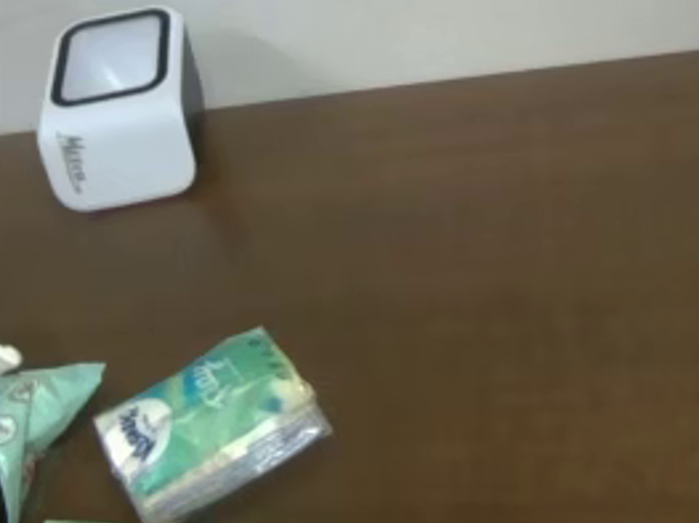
**How much is the width of the green packet near x=200, y=436?
Options: 2.7 cm | 4.9 cm**
4.9 cm

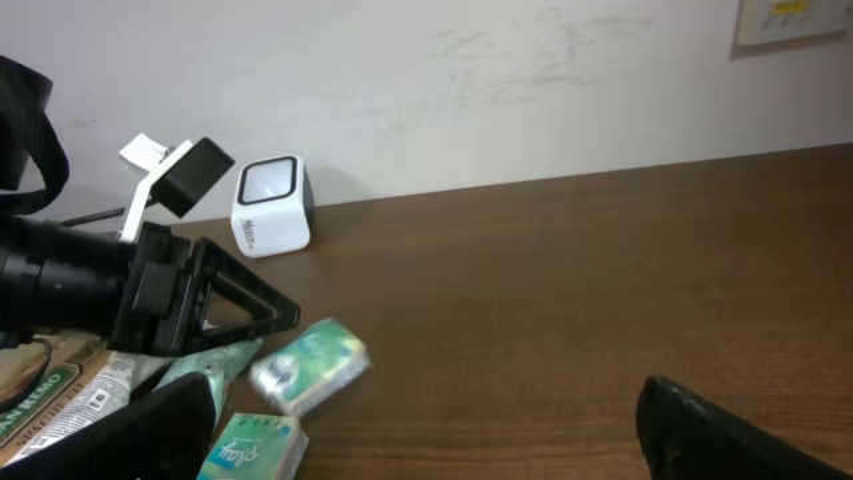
**How much is the width of the small packet near x=297, y=378?
Options: 17.8 cm | 9.3 cm | 4.9 cm**
4.9 cm

